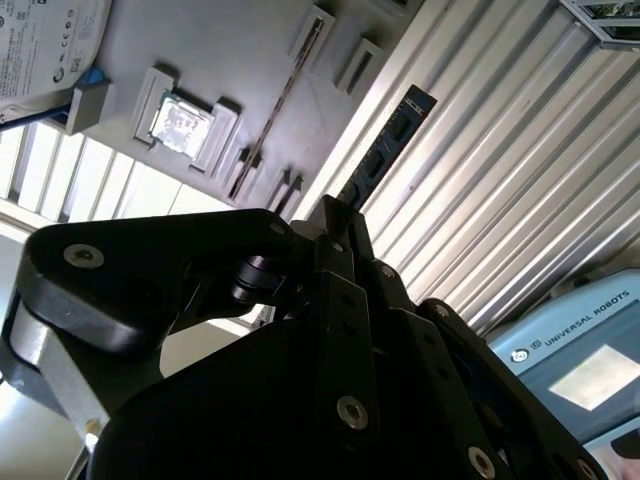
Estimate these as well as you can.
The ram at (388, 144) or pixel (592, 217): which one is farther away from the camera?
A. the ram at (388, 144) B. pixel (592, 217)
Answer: B
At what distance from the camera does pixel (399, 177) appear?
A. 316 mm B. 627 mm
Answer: A
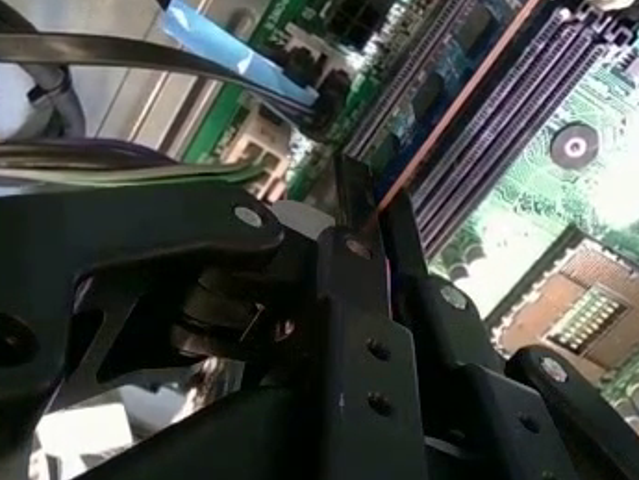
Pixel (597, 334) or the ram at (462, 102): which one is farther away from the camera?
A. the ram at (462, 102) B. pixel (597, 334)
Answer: B
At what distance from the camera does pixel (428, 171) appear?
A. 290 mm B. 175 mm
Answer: B
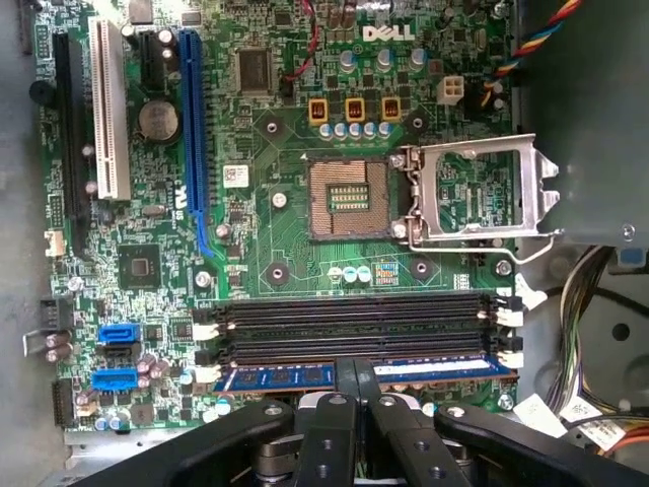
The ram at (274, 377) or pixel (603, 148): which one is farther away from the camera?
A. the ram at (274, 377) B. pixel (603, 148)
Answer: A
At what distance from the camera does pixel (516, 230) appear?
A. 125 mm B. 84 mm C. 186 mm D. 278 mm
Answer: C
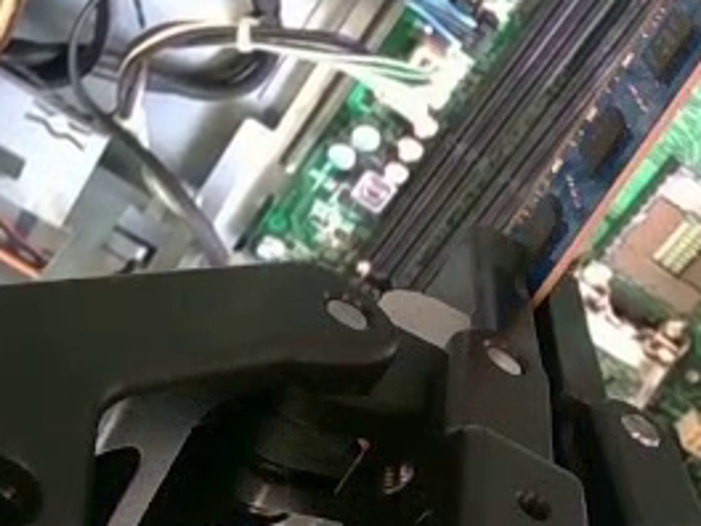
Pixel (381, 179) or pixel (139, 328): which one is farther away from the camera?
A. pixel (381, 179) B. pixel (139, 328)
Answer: A
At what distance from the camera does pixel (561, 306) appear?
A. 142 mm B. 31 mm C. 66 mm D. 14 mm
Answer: A
